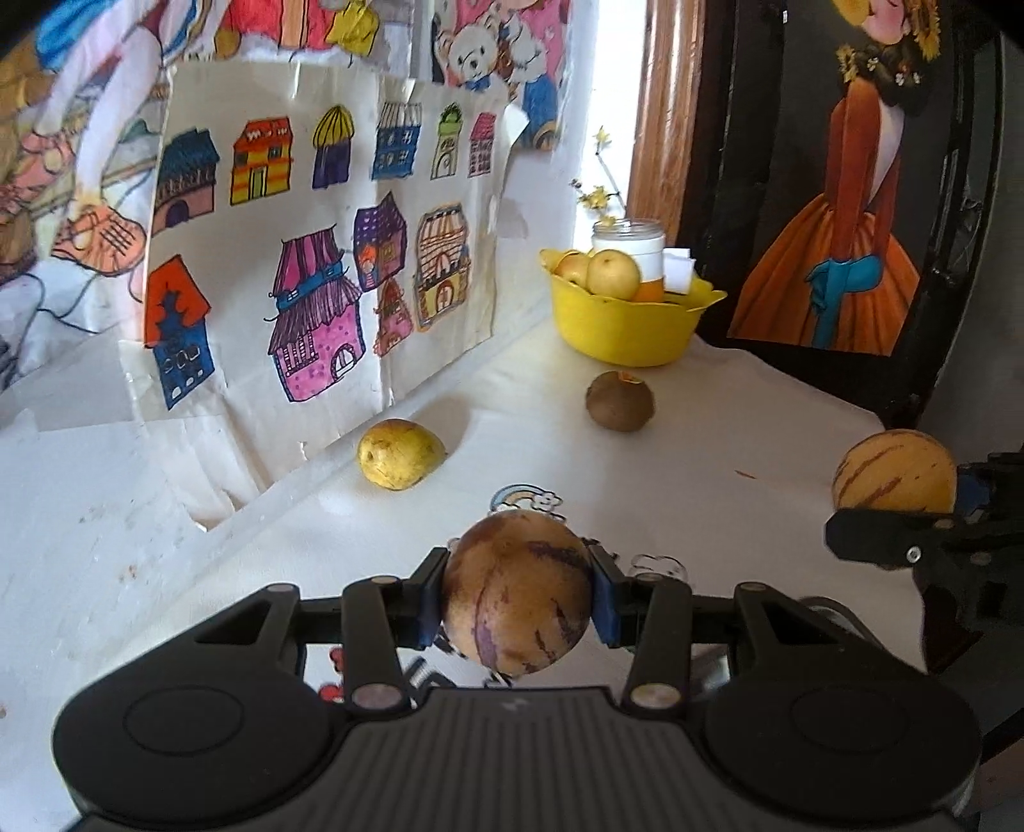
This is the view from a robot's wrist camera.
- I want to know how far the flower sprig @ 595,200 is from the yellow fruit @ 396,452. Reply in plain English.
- ~0.390 m
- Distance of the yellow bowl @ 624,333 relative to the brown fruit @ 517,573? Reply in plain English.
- Roughly 0.408 m in a straight line.
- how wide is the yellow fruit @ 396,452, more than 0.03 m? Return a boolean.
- True
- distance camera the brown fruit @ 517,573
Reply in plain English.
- 0.119 m from the camera.
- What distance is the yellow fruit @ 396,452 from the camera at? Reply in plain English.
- Roughly 0.322 m.
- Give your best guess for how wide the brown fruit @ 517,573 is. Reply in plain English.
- I'd estimate 0.040 m.
